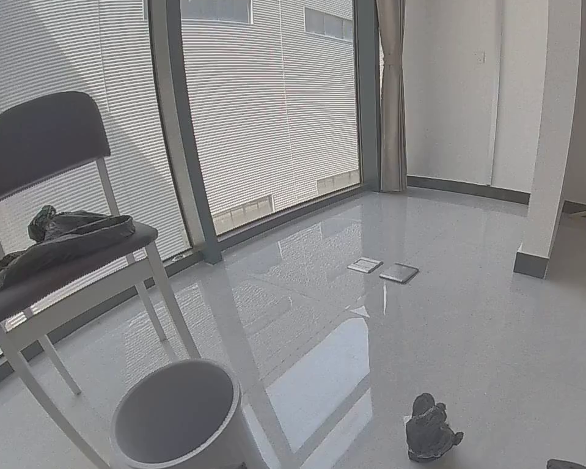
Give the depth of the point at x=353, y=45 relative to the camera. (Unit: metres) Answer: 2.26
Which of the point at x=214, y=284 and the point at x=224, y=62 is at the greater distance from the camera? Answer: point at x=224, y=62
How much distance separates the camera from the point at x=470, y=166, in metres? Answer: 2.17
Do you think the point at x=257, y=170 or the point at x=188, y=296 is closer to the camera? Answer: point at x=188, y=296
Can you tell how far the point at x=494, y=145 is from the camera, in metres? Answer: 1.99
If I drew a straight line from the point at x=224, y=62 to the point at x=188, y=296, how long would it be, in metres? Answer: 1.17
